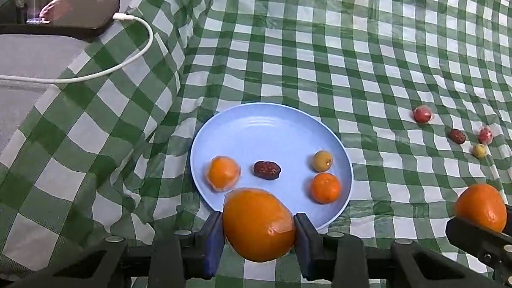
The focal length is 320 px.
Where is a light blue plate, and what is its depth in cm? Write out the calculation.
Location: (249, 133)
Edge pixels: (192, 146), (353, 177)
Size in pixels = sqrt((353 - 192)^2 + (177 - 146)^2) = 164 px
Actual size: about 20.1 cm
Distance = focal length * actual size / size in pixels = 320 * 20.1 / 164 = 39.2 cm
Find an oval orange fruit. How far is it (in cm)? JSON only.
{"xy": [259, 228], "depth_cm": 13.1}
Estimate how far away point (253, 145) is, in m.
0.409
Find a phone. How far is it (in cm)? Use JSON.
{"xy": [78, 16], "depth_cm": 27.9}
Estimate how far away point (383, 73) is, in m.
0.578
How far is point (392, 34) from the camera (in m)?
0.630
